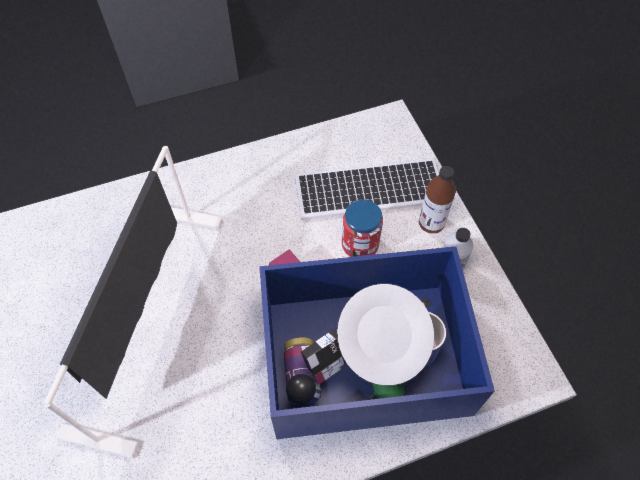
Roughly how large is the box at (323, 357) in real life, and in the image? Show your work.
Physical span ≈ 7.4 cm
Edges: (308, 369), (339, 347)
Span in the image = sqrt((339 - 308)^2 + (369 - 347)^2) = 38 px
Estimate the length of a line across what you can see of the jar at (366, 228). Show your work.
Physical span ≈ 8.5 cm
Edges: (342, 227), (381, 229)
Span in the image = sqrt((381 - 342)^2 + (229 - 227)^2) = 39 px
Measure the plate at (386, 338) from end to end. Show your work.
Physical span ≈ 19.2 cm
Edges: (386, 284), (386, 384)
Span in the image = 384 - 284 = 100 px
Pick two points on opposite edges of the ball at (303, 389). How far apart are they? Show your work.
Physical span ≈ 5.4 cm
Edges: (286, 389), (315, 389)
Span in the image = 315 - 286 = 29 px
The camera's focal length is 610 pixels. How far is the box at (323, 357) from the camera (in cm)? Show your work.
Depth = focal length * physical span / span in the image = 610 * 7.4 / 38 = 118.8 cm
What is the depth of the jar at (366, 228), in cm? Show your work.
Depth = focal length * physical span / span in the image = 610 * 8.5 / 39 = 132.9 cm
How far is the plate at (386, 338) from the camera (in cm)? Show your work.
Depth = focal length * physical span / span in the image = 610 * 19.2 / 100 = 117.1 cm
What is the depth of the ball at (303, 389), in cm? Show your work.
Depth = focal length * physical span / span in the image = 610 * 5.4 / 29 = 113.6 cm
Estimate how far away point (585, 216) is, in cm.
239.6
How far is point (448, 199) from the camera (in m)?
1.335
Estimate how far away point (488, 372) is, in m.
1.107
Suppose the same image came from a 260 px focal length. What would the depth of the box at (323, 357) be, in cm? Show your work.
Depth = focal length * physical span / span in the image = 260 * 7.4 / 38 = 50.6 cm
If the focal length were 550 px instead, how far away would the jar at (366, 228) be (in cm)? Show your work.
Depth = focal length * physical span / span in the image = 550 * 8.5 / 39 = 119.9 cm
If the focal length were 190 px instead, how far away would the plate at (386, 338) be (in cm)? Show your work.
Depth = focal length * physical span / span in the image = 190 * 19.2 / 100 = 36.5 cm
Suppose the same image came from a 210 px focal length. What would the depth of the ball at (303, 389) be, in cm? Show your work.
Depth = focal length * physical span / span in the image = 210 * 5.4 / 29 = 39.1 cm
